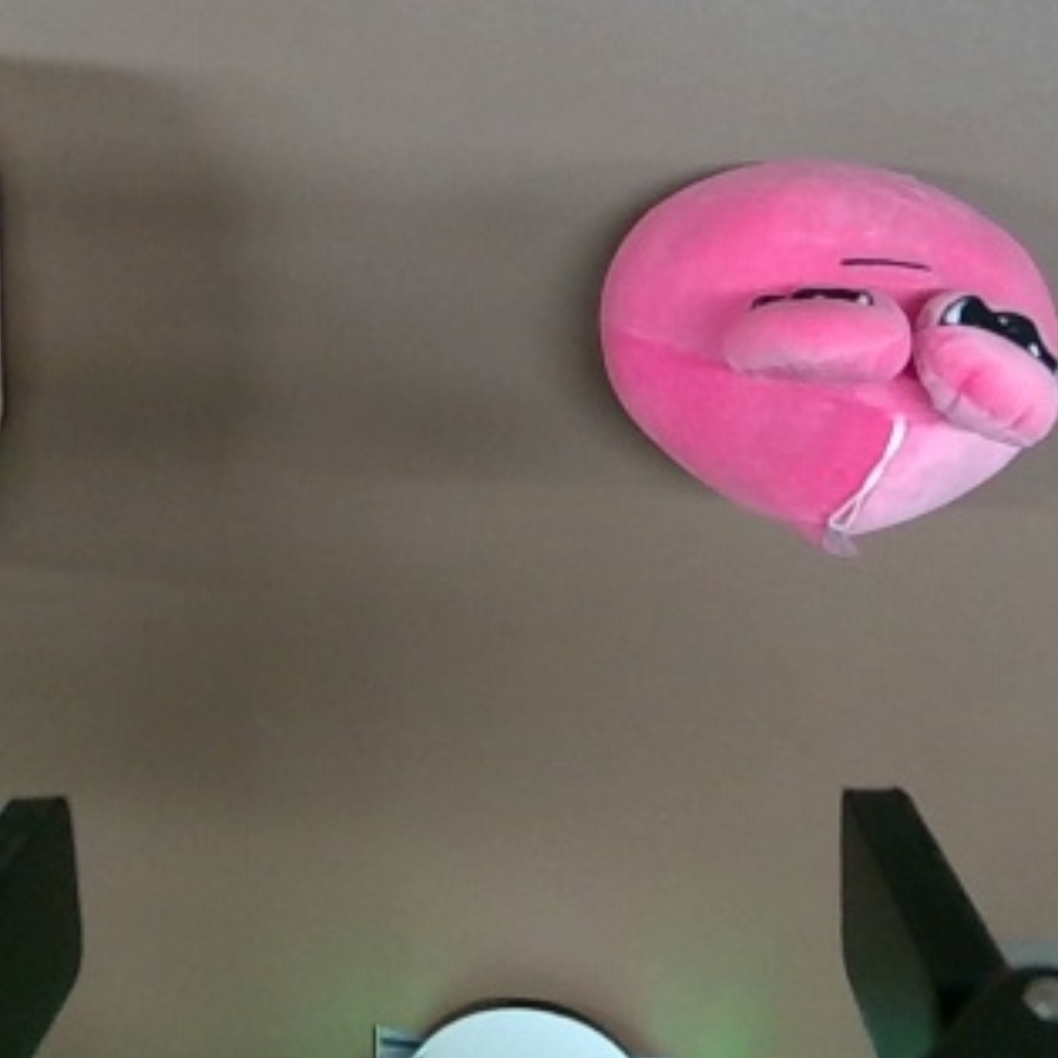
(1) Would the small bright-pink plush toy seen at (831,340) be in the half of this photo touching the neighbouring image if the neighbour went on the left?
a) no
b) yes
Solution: a
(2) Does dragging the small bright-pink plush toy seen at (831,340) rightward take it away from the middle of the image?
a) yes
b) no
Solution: a
